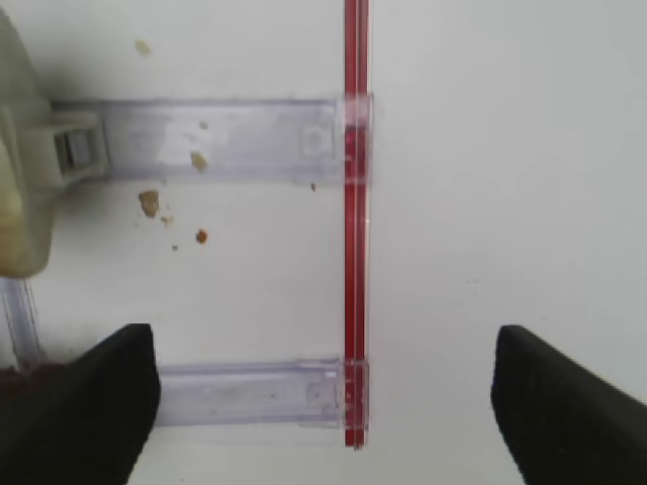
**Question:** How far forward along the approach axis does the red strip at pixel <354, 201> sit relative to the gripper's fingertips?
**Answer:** 12.0 centimetres.

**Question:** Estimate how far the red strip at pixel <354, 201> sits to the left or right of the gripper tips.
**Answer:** Right 1.4 centimetres.

